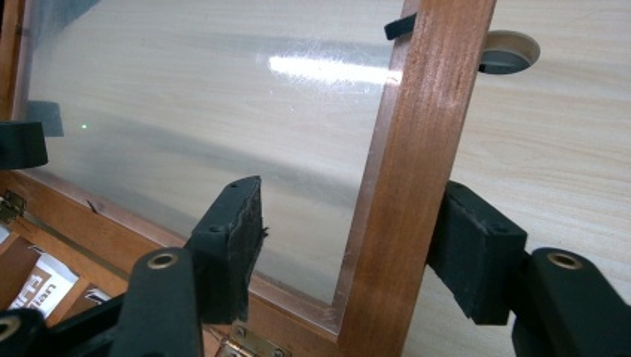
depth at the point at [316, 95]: 247 mm
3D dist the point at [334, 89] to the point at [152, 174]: 150 mm
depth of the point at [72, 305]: 132 mm
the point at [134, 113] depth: 293 mm
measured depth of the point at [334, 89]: 246 mm
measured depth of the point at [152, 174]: 240 mm
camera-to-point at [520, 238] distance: 66 mm
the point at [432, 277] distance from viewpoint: 155 mm
